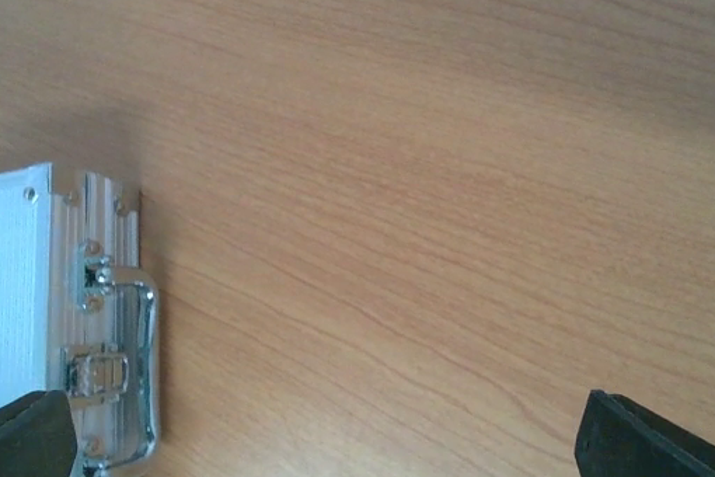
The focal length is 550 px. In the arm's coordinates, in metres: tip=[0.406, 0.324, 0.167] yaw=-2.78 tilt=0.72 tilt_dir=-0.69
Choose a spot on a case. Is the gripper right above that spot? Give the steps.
Case: at (11, 291)
Where the gripper would land: (471, 362)
Error right in the image ≈ -0.201 m
Error up in the image ≈ 0.029 m
Image right, in the arm's axes = (cos(yaw), sin(yaw)) = (cos(-2.78), sin(-2.78)) = (-0.935, -0.354)
Image up, in the arm's axes = (-sin(yaw), cos(yaw)) = (0.354, -0.935)
Move = error right * image right + error up * image up = -0.201 * (-0.935, -0.354) + 0.029 * (0.354, -0.935) = (0.198, 0.044) m
New position = tip + move = (0.406, 0.324) + (0.198, 0.044) = (0.604, 0.368) m
Distance to move = sqrt(0.198^2 + 0.044^2) = 0.203 m
Lined up (within 0.02 m)? 0.203 >= 0.02, so no
